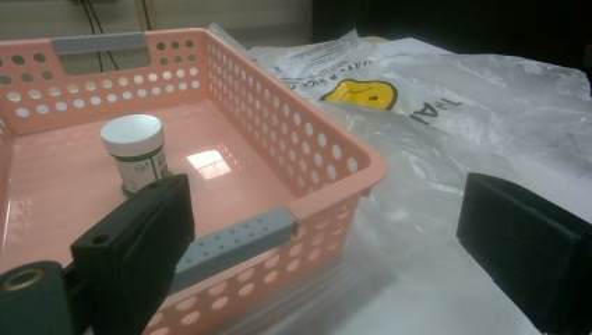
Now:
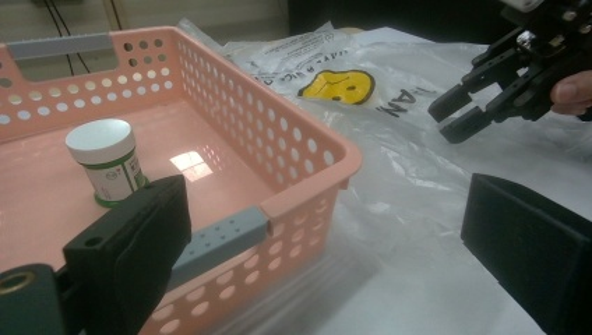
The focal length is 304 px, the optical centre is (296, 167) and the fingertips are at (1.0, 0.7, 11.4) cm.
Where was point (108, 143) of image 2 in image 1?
[140, 137]
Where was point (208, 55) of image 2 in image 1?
[237, 57]
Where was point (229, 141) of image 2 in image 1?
[252, 142]
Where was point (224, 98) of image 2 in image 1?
[250, 100]
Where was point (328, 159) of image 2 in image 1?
[352, 167]
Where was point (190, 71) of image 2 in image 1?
[218, 73]
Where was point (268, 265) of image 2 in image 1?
[287, 266]
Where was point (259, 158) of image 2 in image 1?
[281, 161]
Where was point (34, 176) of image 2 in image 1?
[66, 165]
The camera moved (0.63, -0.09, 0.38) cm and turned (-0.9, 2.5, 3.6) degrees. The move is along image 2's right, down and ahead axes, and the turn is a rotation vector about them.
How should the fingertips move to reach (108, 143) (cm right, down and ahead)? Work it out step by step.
Same point in image 1: (140, 137)
Lens distortion: small
With the camera's turn undone = (140, 137) rotated by (0.9, -2.5, -3.6) degrees = (121, 142)
Shift in x = 121 - 108 = 13 px
Pixels from centre = 121 - 296 = -175 px
Depth = (focal length · move right - pixels from centre · move ahead) / shift = (304 · 0.63 - (-175) · 0.38) / 13 = (191.52 - (-66.5)) / 13 = 258.02 / 13 = 19.8 cm
Right of the camera = (x - centre x) · depth / focal length = (108 - 296) · 19.8 / 304 = -12.2 cm
Down from the camera = (y - centre y) · depth / focal length = (143 - 167) · 19.8 / 304 = -1.6 cm
Offset = (right, down, depth) - fingertips = (-12.2, -1.6, 19.8) - (1.0, 0.7, 11.4) = (-13.2, -2.3, 8.4) cm
Between the fingers? no
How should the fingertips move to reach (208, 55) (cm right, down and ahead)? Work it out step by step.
Same point in image 1: (237, 57)
Lens distortion: small
With the camera's turn undone = (237, 57) rotated by (0.9, -2.5, -3.6) degrees = (216, 55)
Shift in x = 216 - 208 = 8 px, too small to triangulate
Depth by eye ≈ 26.8 cm
Right of the camera = (x - centre x) · depth / focal length = (208 - 296) · 26.8 / 304 = -7.8 cm
Down from the camera = (y - centre y) · depth / focal length = (55 - 167) · 26.8 / 304 = -9.9 cm
Offset = (right, down, depth) - fingertips = (-7.8, -9.9, 26.8) - (1.0, 0.7, 11.4) = (-8.8, -10.6, 15.4) cm
Between the fingers? no
